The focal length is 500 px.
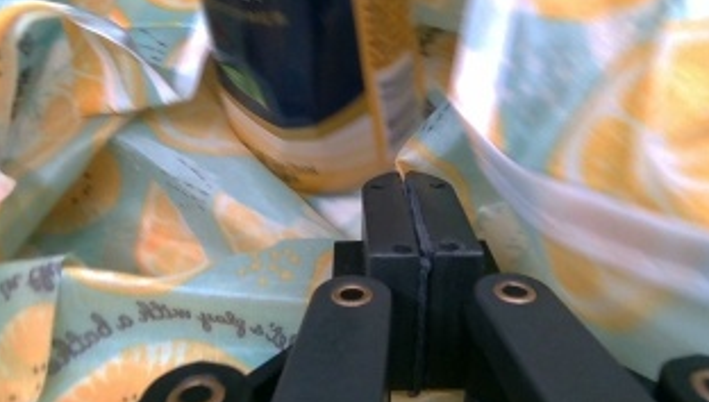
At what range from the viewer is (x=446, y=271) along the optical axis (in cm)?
7.5

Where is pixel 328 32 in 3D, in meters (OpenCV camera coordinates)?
(-0.005, -0.035, 0.101)

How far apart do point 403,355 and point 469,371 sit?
1.0cm

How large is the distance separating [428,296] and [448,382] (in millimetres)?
15

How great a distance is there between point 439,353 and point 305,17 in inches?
2.68

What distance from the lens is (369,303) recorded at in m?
0.068

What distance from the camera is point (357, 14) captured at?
10.0 cm

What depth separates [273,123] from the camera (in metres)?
0.123

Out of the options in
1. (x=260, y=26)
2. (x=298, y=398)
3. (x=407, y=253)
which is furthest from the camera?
(x=260, y=26)

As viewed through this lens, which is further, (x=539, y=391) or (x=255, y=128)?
(x=255, y=128)

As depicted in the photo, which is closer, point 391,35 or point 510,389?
point 510,389

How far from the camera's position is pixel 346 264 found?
0.085 metres

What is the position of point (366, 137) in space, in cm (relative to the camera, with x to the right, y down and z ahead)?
(0.3, -1.5, 11.6)

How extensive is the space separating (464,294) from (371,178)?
4.1 centimetres

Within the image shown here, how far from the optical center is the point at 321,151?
0.126 meters

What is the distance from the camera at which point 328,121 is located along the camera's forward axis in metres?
0.119

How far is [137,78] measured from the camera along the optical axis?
0.128 meters

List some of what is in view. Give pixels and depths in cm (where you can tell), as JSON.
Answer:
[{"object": "bottle", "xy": [303, 32], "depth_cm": 10.1}, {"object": "citrus-print cloth", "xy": [666, 67]}]
